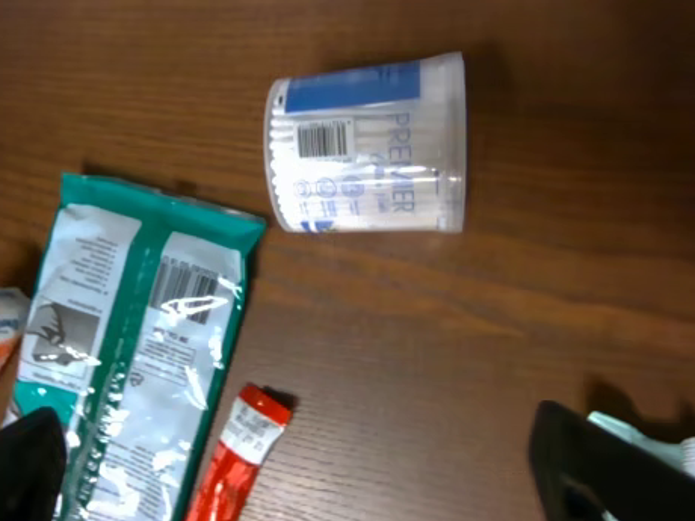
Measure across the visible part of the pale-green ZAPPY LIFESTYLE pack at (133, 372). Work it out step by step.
Physical size ≈ 12.3 cm
Opposite edges: (22, 345), (218, 394)
Size in pixels = √((218 − 22)² + (394 − 345)²) = 202 px
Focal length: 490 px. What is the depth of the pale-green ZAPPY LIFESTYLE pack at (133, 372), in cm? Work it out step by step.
Depth = focal length × physical size / size in pixels = 490 × 12.3 / 202 = 29.8 cm
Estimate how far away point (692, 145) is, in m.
0.23
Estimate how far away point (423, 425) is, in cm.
25.6
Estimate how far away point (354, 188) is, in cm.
20.7
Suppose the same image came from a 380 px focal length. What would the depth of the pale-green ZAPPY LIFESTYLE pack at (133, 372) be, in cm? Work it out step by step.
Depth = focal length × physical size / size in pixels = 380 × 12.3 / 202 = 23.1 cm
